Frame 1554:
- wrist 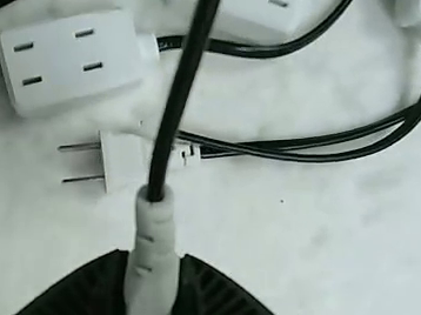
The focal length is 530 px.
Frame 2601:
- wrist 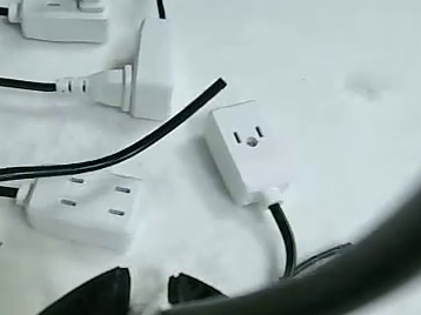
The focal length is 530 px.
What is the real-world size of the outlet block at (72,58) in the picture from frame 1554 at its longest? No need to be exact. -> About 6 cm.
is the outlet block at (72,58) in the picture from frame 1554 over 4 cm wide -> no
